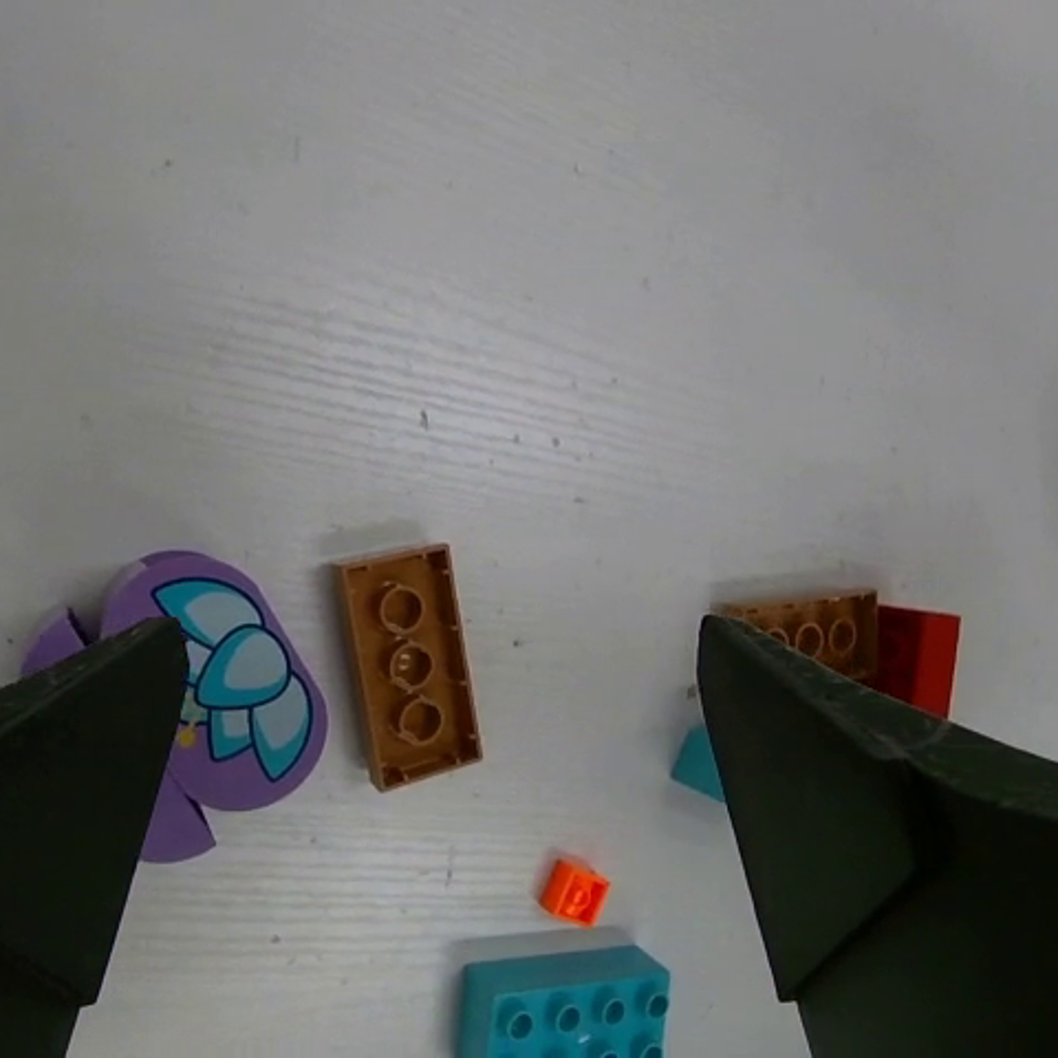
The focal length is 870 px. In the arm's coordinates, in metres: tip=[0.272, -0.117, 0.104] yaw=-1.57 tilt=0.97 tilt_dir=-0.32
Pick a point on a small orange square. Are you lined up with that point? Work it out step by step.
Small orange square: pixel (578, 891)
Going straight down, the gripper lands at: (304, 603)
Gap right in the picture ~ 0.085 m
Gap up in the picture ~ -0.092 m
Picture right, in the arm's axes = (cos(yaw), sin(yaw)) = (cos(-1.57), sin(-1.57)) = (0.001, -1.000)
Picture up, in the arm's axes = (-sin(yaw), cos(yaw)) = (1.000, 0.001)
Move = gap right * picture right + gap up * picture up = 0.085 * (0.001, -1.000) + (-0.092) * (1.000, 0.001) = (-0.092, -0.085) m
Goal = tip + move = (0.272, -0.117) + (-0.092, -0.085) = (0.180, -0.202) m
Length of the move = sqrt((-0.092)**2 + (-0.085)**2) = 0.125 m
Lined up (within 0.02 m)? 0.125 >= 0.02, so no
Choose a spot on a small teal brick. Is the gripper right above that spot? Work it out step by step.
Small teal brick: pixel (574, 1003)
Going straight down, the gripper lands at: (304, 603)
Gap right in the picture ~ 0.075 m
Gap up in the picture ~ -0.119 m
Picture right, in the arm's axes = (cos(yaw), sin(yaw)) = (cos(-1.57), sin(-1.57)) = (0.001, -1.000)
Picture up, in the arm's axes = (-sin(yaw), cos(yaw)) = (1.000, 0.001)
Move = gap right * picture right + gap up * picture up = 0.075 * (0.001, -1.000) + (-0.119) * (1.000, 0.001) = (-0.119, -0.075) m
Goal = tip + move = (0.272, -0.117) + (-0.119, -0.075) = (0.153, -0.192) m
Length of the move = sqrt((-0.119)**2 + (-0.075)**2) = 0.141 m
Lined up (within 0.02 m)? 0.141 >= 0.02, so no
